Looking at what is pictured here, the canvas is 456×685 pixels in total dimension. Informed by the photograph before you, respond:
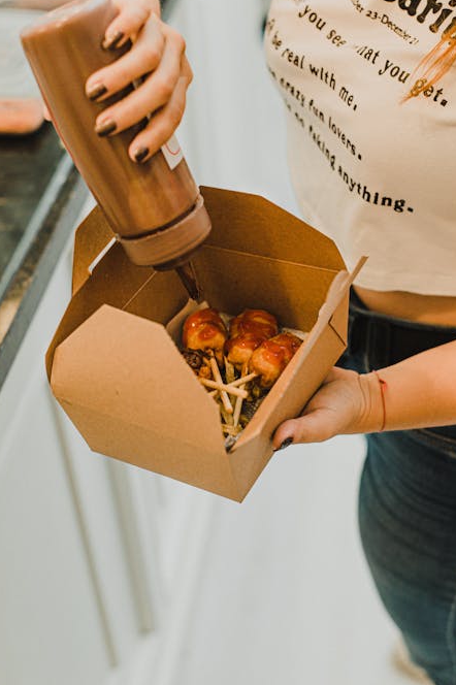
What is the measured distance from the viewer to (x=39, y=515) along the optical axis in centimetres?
112

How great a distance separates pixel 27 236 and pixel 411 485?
54cm

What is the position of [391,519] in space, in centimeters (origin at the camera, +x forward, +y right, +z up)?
(111, 20, -21)

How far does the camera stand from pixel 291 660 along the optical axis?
5.55ft

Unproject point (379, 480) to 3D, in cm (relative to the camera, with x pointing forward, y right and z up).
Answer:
(113, 19, -17)

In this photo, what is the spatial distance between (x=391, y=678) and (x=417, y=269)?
104 cm

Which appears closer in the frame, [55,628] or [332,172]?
[332,172]

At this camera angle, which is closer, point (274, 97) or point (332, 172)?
point (332, 172)

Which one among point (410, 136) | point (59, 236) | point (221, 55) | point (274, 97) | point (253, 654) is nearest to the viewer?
point (410, 136)

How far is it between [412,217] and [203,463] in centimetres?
34

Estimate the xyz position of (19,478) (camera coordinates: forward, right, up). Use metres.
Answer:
(1.05, -0.24, -0.15)

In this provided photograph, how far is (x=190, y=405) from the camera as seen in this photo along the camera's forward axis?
656mm

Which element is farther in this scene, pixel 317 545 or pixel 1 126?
pixel 317 545

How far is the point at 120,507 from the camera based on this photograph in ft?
4.69

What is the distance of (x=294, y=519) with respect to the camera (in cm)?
193

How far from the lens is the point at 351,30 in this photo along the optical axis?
0.88 m

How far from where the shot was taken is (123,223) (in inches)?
28.7

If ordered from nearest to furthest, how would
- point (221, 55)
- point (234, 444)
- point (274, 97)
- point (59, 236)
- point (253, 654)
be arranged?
point (234, 444), point (59, 236), point (253, 654), point (221, 55), point (274, 97)

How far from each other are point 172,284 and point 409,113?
0.91 ft

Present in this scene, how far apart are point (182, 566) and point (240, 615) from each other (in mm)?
150

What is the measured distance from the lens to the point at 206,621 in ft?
5.71

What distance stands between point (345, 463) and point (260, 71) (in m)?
1.14

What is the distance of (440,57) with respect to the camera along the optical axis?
2.62 ft
